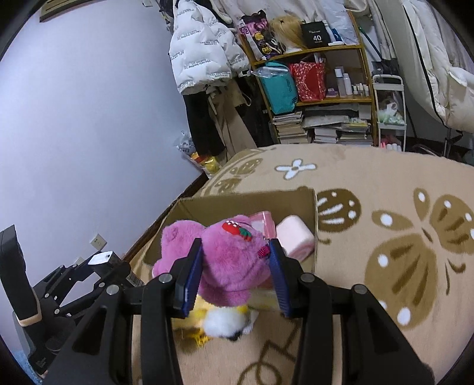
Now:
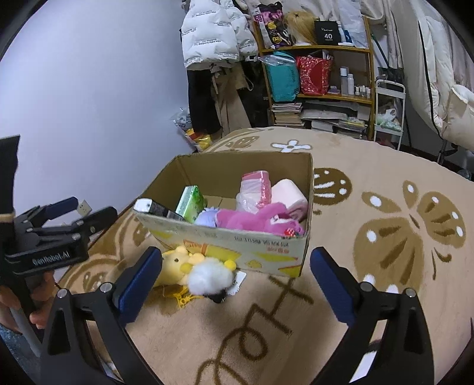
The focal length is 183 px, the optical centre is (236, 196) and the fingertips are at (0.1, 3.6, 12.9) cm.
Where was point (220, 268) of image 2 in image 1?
[233, 313]
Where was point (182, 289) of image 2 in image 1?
[200, 331]
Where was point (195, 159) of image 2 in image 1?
[197, 203]
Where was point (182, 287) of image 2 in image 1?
[199, 329]
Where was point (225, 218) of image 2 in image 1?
[234, 266]
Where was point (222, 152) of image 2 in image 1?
[225, 188]
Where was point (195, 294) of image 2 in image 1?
[212, 336]
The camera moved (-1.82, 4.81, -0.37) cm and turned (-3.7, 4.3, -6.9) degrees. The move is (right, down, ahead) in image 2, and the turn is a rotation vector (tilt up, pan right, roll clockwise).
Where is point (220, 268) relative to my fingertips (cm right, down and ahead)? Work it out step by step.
Match in image 1: (233, 313)
Lens distortion: too large to triangulate
Estimated depth ≈ 22.2 cm
Right of the camera ≈ -2.0 cm
Down from the camera ≈ 9.2 cm
From the fingertips = (right, down, depth) − fingertips = (-2.0, 9.2, 22.2) − (0.1, 3.6, 12.9) = (-2.1, 5.6, 9.3) cm
If I closed now, would that point be between the fingertips? no
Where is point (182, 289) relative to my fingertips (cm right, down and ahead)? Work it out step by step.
Match in image 1: (200, 331)
Lens distortion: too large to triangulate
Estimated depth ≈ 22.8 cm
Right of the camera ≈ -7.6 cm
Down from the camera ≈ 13.2 cm
From the fingertips = (right, down, depth) − fingertips = (-7.6, 13.2, 22.8) − (0.1, 3.6, 12.9) = (-7.7, 9.6, 9.9) cm
If I closed now, would that point be between the fingertips? no
